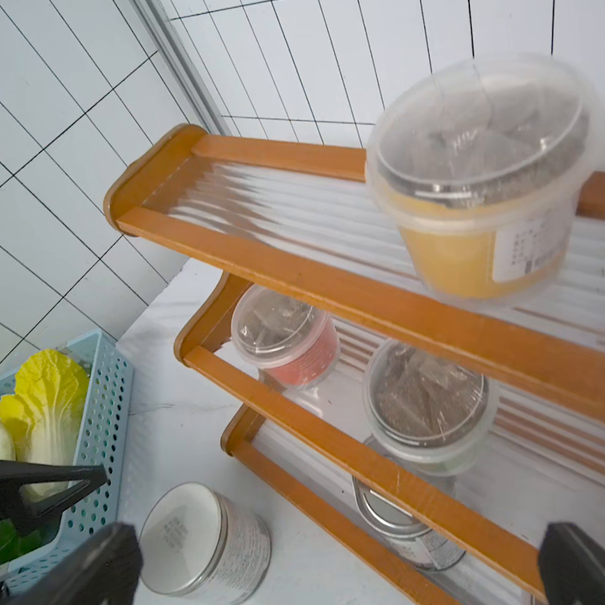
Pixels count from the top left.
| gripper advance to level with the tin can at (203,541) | 17.6 cm. |
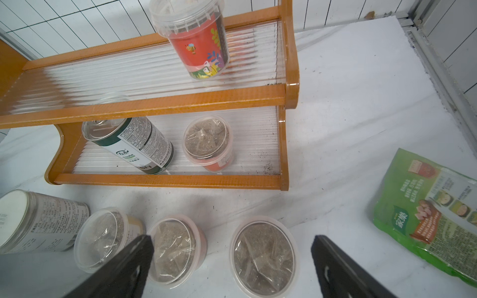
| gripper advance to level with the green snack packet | 11.6 cm. |
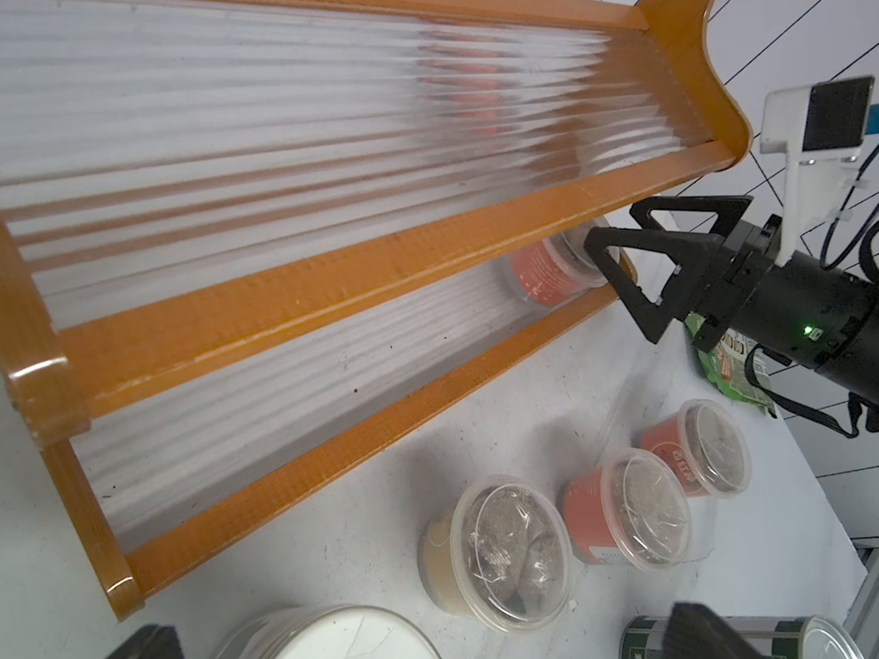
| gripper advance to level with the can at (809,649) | 11.2 cm. |
